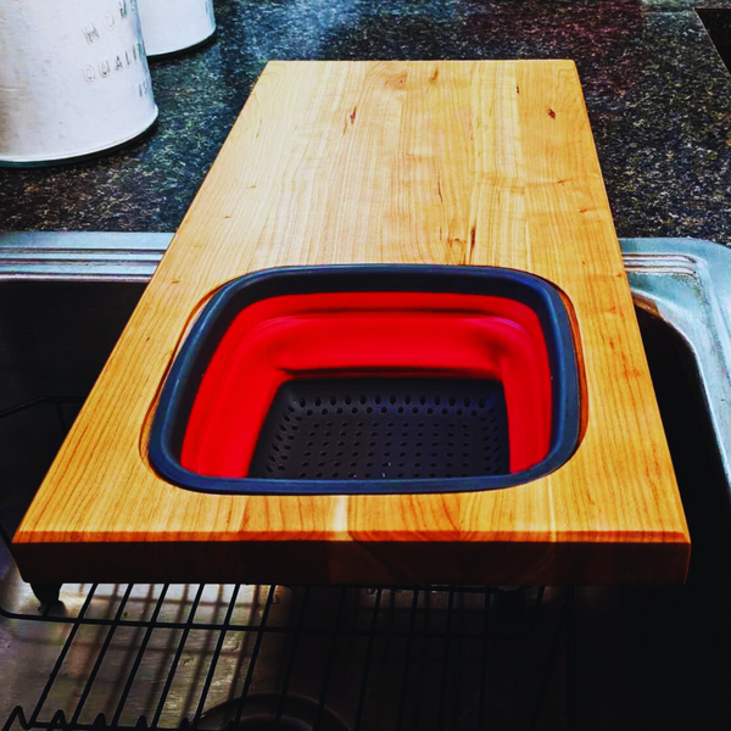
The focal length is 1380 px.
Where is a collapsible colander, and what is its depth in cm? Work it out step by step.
Pixel: (373, 385)
Edge pixels: (161, 400), (574, 367)
Apparent size = sqrt((574 - 161)^2 + (400 - 367)^2) = 414 px
Real size: about 23.8 cm
Distance = focal length * real size / apparent size = 1380 * 23.8 / 414 = 79.3 cm
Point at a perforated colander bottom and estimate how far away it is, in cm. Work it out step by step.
Pixel: (383, 429)
Edge pixels: (261, 434), (507, 424)
Apparent size = sqrt((507 - 261)^2 + (434 - 424)^2) = 246 px
Real size: about 14.4 cm
Distance = focal length * real size / apparent size = 1380 * 14.4 / 246 = 80.8 cm
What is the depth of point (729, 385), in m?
0.769
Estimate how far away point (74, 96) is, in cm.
95.9
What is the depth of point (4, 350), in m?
0.959
